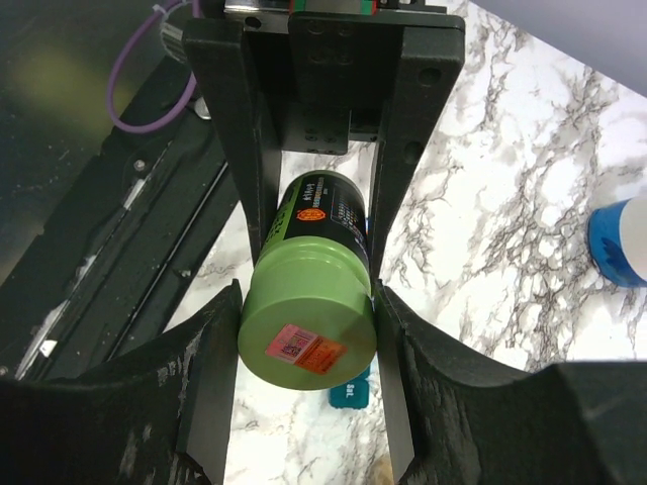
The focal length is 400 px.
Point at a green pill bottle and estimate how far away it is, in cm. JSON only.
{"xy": [306, 337], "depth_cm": 13.4}
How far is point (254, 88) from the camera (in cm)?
15.3
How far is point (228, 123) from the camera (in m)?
0.159
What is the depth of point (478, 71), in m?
0.536
